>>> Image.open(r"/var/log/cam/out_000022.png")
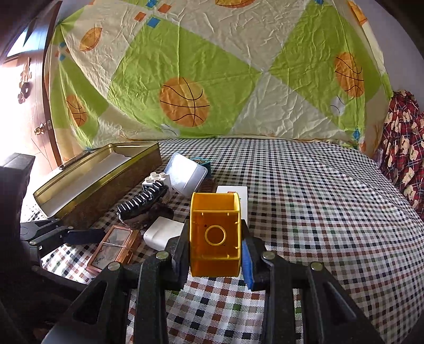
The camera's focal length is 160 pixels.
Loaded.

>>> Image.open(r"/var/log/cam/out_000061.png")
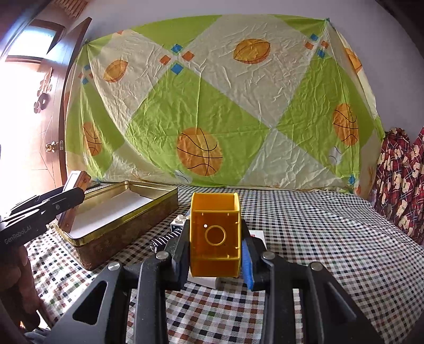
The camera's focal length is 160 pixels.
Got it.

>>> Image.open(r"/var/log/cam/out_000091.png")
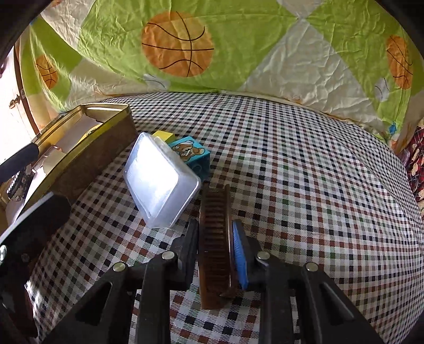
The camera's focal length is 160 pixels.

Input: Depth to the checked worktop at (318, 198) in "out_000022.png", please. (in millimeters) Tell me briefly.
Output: Close to 218 mm.
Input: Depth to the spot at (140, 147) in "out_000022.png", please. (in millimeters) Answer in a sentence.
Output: The camera is 379 mm from the spot at (140, 147) in "out_000022.png".
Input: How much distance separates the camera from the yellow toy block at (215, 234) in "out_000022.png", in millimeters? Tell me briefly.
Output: Maybe 99 mm.
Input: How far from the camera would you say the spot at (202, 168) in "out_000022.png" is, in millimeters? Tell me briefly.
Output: Looks like 236 mm.
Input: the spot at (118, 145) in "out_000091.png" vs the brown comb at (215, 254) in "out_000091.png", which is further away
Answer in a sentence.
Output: The spot at (118, 145) in "out_000091.png" is more distant.
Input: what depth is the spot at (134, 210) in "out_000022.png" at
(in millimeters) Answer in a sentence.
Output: It's about 164 mm away.
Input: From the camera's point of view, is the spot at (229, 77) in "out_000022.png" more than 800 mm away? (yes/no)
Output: No
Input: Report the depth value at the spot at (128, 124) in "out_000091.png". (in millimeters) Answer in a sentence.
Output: The depth is 195 mm.
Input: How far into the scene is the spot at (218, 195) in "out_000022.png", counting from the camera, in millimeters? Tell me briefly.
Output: About 112 mm from the camera.
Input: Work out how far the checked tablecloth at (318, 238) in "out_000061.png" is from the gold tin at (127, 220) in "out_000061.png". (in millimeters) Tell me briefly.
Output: Somewhere around 336 mm.
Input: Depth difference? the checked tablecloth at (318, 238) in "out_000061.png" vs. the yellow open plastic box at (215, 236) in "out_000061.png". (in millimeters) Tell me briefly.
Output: Around 147 mm, I think.
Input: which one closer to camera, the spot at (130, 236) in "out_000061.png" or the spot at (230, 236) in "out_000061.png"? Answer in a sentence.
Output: The spot at (230, 236) in "out_000061.png" is nearer the lens.
